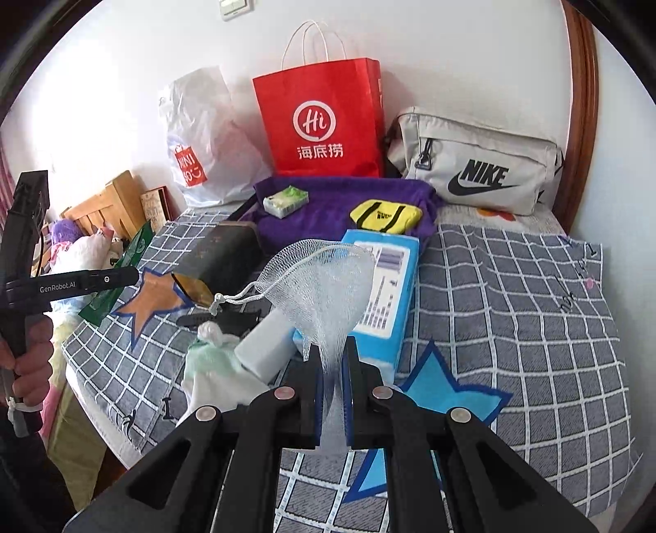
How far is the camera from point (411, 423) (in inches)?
2.35

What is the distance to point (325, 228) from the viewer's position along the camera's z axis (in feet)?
1.329

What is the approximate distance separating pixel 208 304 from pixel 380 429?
311mm

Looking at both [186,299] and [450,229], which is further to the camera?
[450,229]

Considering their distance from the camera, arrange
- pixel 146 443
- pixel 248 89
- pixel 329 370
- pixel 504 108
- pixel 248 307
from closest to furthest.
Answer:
pixel 329 370 → pixel 146 443 → pixel 248 307 → pixel 504 108 → pixel 248 89

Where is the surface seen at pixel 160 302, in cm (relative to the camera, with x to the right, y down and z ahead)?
(-27.9, 3.8, 33.9)

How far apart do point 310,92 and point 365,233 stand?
0.306 metres

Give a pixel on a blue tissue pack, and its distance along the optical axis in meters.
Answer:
[386, 299], 0.222 meters

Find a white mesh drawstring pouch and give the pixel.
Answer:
(328,283)

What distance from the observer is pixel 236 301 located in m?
0.313

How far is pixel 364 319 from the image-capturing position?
21.1 cm

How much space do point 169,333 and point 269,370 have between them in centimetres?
18.6

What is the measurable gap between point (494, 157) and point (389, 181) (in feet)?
0.684

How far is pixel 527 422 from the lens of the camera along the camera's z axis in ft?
0.514

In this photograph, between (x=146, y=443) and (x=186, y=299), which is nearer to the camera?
(x=146, y=443)

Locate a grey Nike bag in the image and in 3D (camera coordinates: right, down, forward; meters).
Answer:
[476, 172], at (0.255, -0.190, 0.370)

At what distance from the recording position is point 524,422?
6.20 inches

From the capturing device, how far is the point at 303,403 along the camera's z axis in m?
0.073

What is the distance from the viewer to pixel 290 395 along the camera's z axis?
74 millimetres

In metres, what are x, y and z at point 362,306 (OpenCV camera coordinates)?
(0.016, 0.015, 0.134)

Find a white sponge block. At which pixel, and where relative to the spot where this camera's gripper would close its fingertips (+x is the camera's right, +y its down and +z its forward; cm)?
[267, 345], offset (-5.9, 2.1, 8.1)
